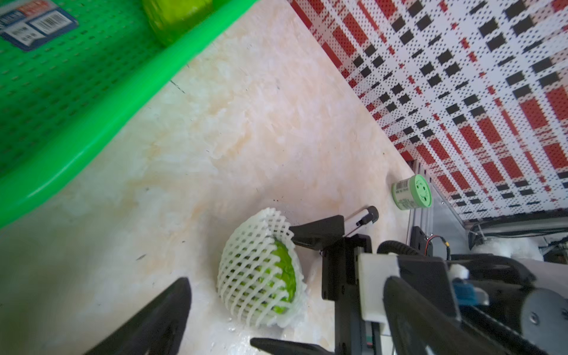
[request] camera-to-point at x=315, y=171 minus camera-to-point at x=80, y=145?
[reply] Looks like 23.0 cm.
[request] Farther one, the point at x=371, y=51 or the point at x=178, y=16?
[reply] Probably the point at x=371, y=51.
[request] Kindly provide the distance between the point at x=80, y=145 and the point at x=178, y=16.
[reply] It's about 16.5 cm.
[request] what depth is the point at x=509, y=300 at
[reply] Estimated at 14.0 cm.
